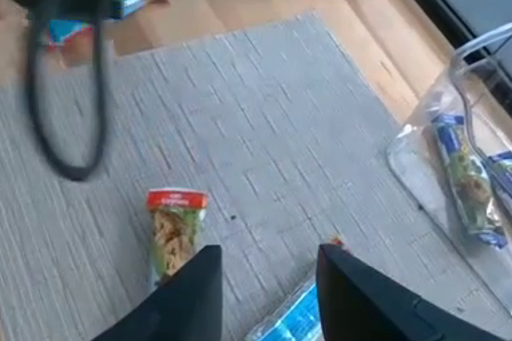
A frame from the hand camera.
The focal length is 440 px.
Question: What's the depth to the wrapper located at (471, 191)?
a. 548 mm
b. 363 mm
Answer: b.

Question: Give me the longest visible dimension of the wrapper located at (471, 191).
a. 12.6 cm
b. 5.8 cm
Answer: a.

